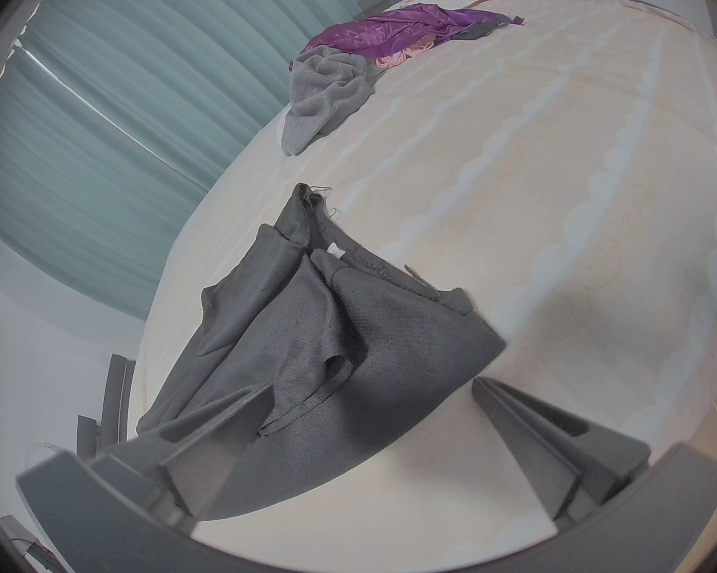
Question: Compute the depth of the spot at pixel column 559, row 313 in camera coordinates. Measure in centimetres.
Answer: 7.2 cm

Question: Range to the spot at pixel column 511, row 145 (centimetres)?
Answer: 11.4 cm

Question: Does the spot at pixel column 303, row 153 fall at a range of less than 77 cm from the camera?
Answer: yes

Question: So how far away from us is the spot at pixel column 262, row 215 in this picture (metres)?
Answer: 0.302 m

